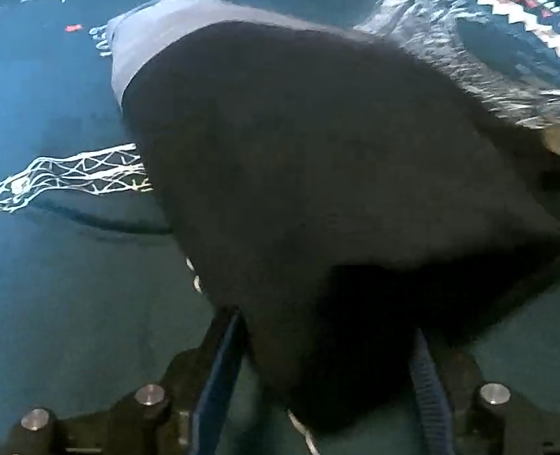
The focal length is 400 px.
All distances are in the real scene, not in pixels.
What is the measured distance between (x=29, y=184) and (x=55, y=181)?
0.77 inches

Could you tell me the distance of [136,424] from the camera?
0.069 metres

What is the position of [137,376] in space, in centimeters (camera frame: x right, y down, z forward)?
(-6.0, 6.1, 15.1)

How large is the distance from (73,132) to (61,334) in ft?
0.518

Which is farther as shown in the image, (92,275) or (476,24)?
(476,24)

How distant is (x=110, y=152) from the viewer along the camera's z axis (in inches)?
9.44

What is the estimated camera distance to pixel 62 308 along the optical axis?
167mm

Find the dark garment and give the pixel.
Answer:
[326,170]

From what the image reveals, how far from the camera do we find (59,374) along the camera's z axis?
14.5 cm

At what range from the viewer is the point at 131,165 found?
23.0cm

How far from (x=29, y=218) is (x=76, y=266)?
0.170 feet

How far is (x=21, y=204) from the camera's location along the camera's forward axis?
0.208 metres

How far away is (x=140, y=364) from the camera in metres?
0.155

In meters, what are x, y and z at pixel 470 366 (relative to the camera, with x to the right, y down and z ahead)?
(0.044, 0.033, 0.083)

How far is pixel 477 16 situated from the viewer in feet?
1.499

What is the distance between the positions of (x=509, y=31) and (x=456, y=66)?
0.204 meters

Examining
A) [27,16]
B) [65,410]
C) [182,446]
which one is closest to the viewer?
[182,446]

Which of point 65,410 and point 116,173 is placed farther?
point 116,173
